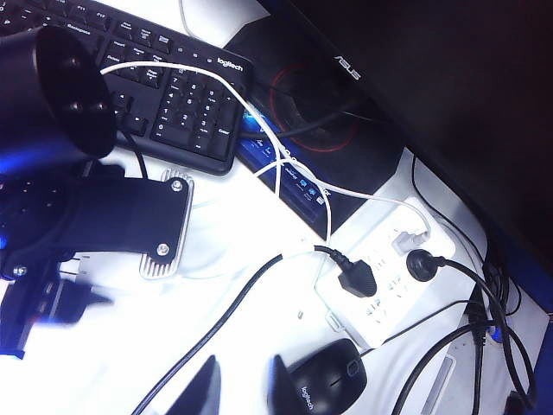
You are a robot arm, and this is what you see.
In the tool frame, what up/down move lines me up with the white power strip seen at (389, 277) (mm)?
down by 214 mm
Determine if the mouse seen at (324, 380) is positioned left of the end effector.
no
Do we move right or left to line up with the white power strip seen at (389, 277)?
right
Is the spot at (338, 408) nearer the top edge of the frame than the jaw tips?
no
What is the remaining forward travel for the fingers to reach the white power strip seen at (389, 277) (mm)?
approximately 272 mm
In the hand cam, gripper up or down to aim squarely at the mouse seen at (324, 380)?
down
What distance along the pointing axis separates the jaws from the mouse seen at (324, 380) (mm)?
approximately 170 mm
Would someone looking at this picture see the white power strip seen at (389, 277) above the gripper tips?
yes
